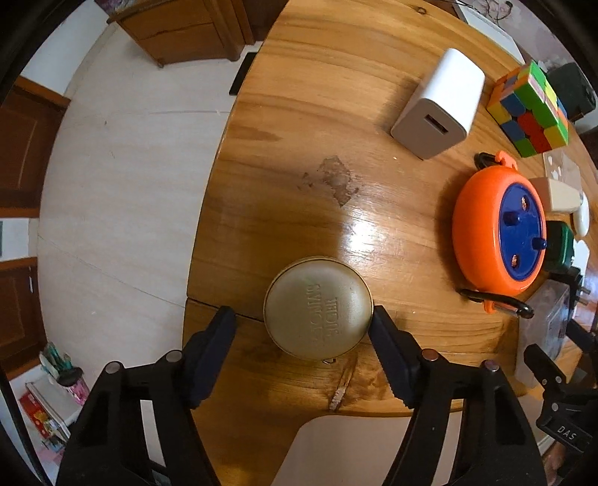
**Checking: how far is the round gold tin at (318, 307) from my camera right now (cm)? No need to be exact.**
11 cm.

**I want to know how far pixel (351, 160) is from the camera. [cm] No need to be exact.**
15 cm.

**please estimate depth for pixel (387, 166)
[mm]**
146 mm.

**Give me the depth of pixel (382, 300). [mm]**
152 mm.

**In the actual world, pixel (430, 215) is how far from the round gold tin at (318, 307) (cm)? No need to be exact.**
11 cm.

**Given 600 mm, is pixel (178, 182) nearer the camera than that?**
Nope.

